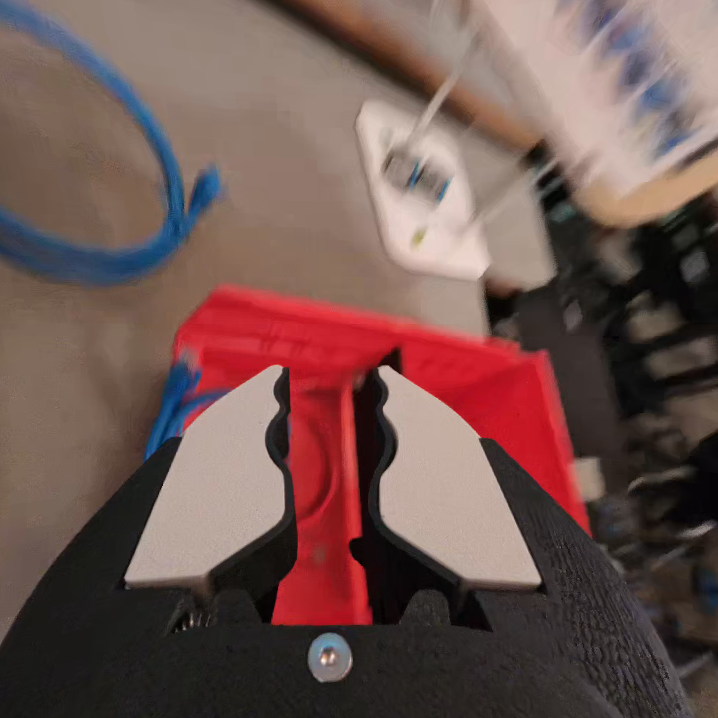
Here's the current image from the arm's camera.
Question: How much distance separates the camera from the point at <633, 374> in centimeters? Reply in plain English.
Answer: Depth: 178.7 centimeters.

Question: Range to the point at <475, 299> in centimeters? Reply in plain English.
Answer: The camera is 50.6 centimeters from the point at <475, 299>.

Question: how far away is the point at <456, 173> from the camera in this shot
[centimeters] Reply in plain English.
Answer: The depth is 57.6 centimeters.

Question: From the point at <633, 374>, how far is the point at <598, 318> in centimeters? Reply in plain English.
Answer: I'd say 36.7 centimeters.

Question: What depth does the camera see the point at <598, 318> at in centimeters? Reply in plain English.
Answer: Roughly 203.4 centimeters from the viewpoint.

